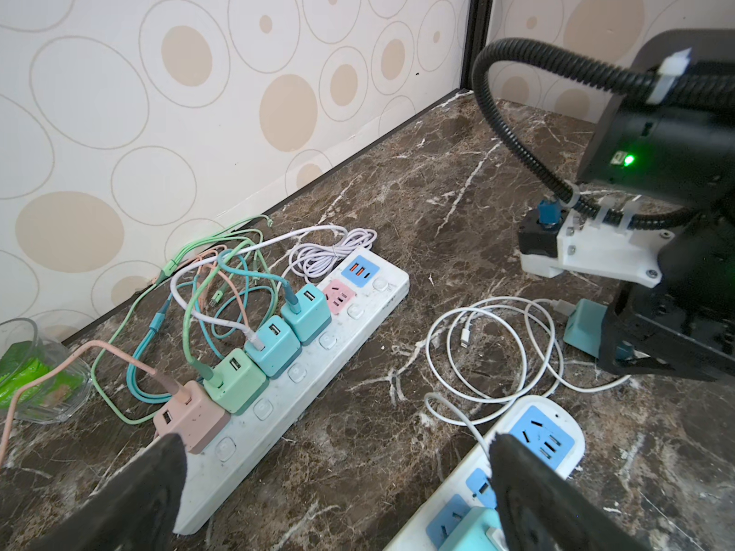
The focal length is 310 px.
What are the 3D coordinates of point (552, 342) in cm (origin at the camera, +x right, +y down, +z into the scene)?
(17.8, 6.1, 31.9)

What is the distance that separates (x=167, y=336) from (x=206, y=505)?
0.205 m

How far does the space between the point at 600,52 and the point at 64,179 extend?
0.798 meters

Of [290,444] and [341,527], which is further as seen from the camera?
[290,444]

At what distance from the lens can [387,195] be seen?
0.483 m

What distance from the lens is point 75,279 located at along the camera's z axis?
0.379 meters

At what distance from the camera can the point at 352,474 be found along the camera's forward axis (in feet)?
0.867

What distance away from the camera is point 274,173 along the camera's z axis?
1.670 feet

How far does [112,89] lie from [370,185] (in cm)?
34.7

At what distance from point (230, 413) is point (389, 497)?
14.8cm

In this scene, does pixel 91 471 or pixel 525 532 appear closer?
pixel 525 532

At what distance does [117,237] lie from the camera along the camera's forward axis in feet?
1.287

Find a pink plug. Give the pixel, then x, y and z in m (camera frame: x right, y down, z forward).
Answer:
[192, 414], at (-0.138, 0.102, 0.229)

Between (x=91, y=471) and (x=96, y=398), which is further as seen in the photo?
(x=96, y=398)

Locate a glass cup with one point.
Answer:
[16, 376]

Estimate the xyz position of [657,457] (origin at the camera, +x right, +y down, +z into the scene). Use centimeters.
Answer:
(22.1, 13.1, 25.9)

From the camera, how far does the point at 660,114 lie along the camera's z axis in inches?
5.65

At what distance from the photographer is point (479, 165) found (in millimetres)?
499

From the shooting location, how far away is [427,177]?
0.498m
